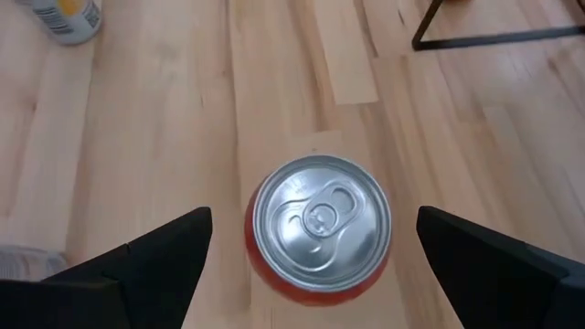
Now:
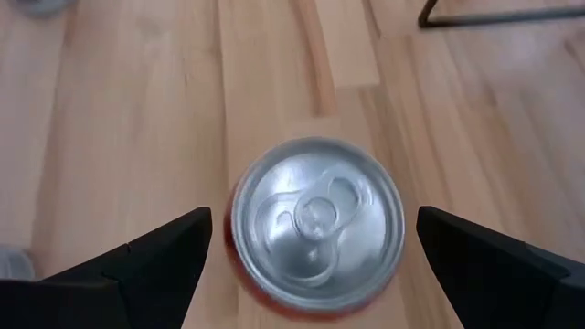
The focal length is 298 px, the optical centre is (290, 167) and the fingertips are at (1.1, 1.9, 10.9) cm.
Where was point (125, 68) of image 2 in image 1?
[146, 90]
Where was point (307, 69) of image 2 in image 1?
[311, 88]
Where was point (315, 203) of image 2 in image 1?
[319, 208]
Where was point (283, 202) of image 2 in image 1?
[293, 208]
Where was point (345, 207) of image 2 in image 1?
[343, 211]
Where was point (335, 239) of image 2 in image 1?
[336, 237]
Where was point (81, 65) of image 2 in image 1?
[108, 87]
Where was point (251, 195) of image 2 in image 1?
[268, 203]
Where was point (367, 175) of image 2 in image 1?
[362, 185]
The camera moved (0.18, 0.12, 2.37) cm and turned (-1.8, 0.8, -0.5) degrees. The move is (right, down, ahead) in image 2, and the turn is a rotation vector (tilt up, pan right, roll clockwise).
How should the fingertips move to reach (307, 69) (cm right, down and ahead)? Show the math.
Match in image 1: (311, 88)
Lens distortion: small
Corrected for the turn = (311, 88) rotated by (1.8, -0.8, 0.5) degrees = (308, 78)
Shift in y = 78 - 69 = 9 px, too small to triangulate
Estimated depth ≈ 25.8 cm
Right of the camera = (x - centre x) · depth / focal length = (307 - 290) · 25.8 / 298 = 1.5 cm
Down from the camera = (y - centre y) · depth / focal length = (69 - 167) · 25.8 / 298 = -8.5 cm
From the fingertips = (right, down, depth) - fingertips = (1.5, -8.5, 25.8) - (1.1, 1.9, 10.9) = (0.4, -10.4, 14.9) cm
Between the fingers? no
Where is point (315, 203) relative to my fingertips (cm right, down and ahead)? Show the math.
Match in image 1: (319, 208)
Lens distortion: small
Corrected for the turn = (319, 208) rotated by (1.8, -0.8, 0.5) degrees = (314, 199)
Shift in y = 199 - 203 = -4 px, too small to triangulate
Estimated depth ≈ 9.3 cm
Right of the camera = (x - centre x) · depth / focal length = (315 - 290) · 9.3 / 298 = 0.8 cm
Down from the camera = (y - centre y) · depth / focal length = (203 - 167) · 9.3 / 298 = 1.1 cm
From the fingertips = (right, down, depth) - fingertips = (0.8, 1.1, 9.3) - (1.1, 1.9, 10.9) = (-0.3, -0.8, -1.6) cm
Between the fingers? maybe
